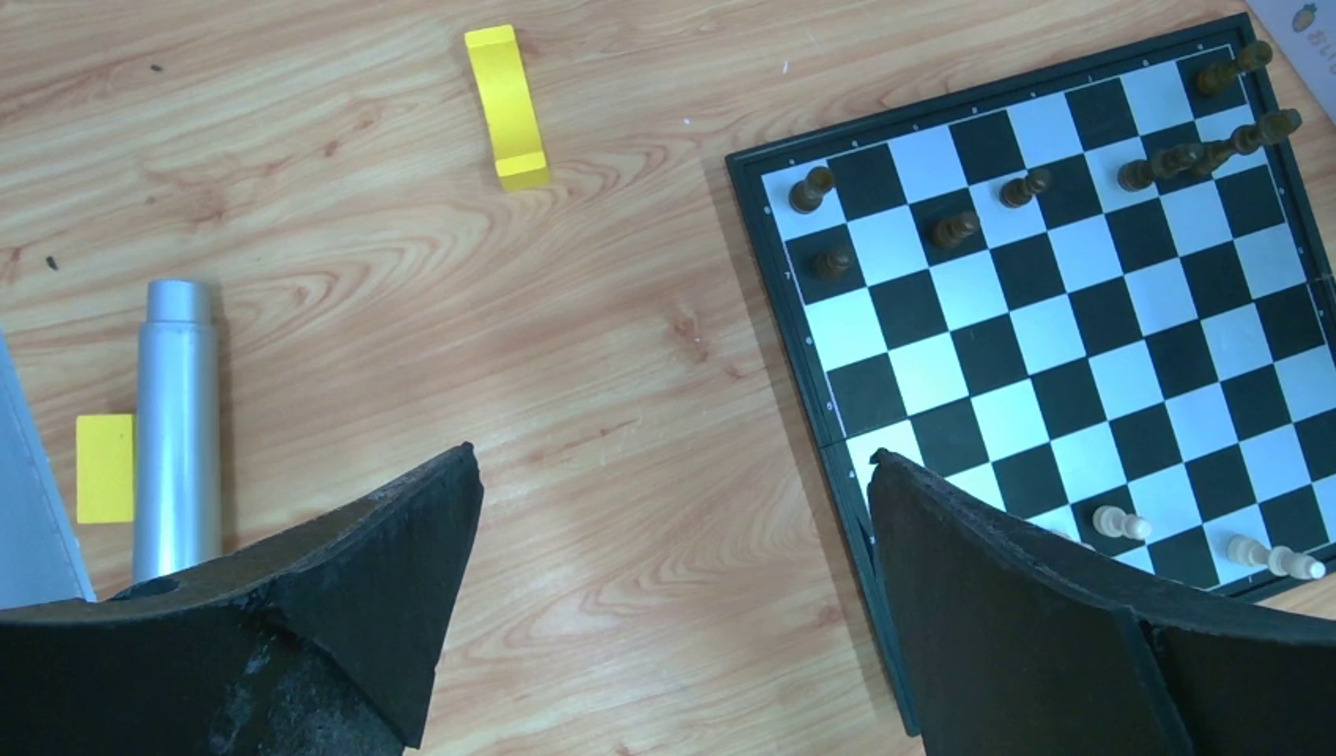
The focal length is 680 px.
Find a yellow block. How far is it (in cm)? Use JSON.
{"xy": [104, 432], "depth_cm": 31.3}
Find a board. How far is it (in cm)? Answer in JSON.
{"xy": [1083, 358], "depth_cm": 36.6}
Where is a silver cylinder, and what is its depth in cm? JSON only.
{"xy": [178, 496], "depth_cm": 30.8}
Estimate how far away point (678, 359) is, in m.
0.366
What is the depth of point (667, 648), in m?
0.360
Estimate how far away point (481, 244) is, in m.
0.358
